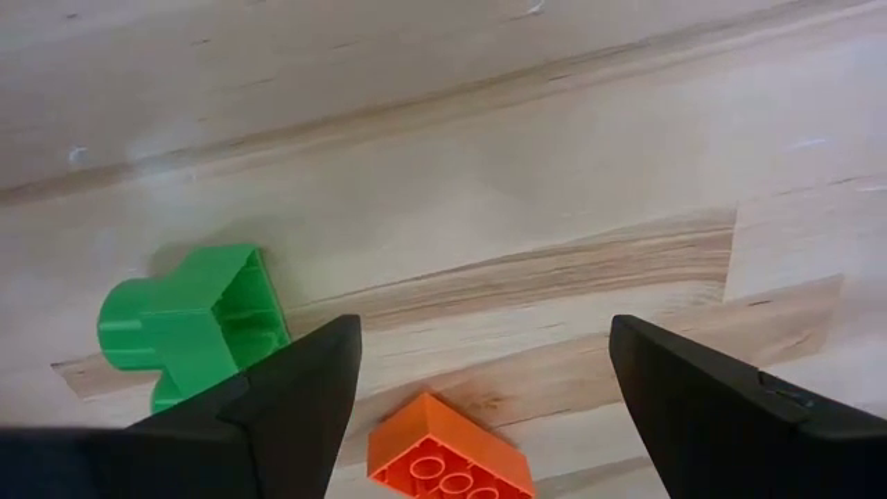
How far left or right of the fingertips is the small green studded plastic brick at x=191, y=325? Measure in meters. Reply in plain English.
The TCP must translate sideways to align with the small green studded plastic brick at x=191, y=325, by 0.072 meters left.

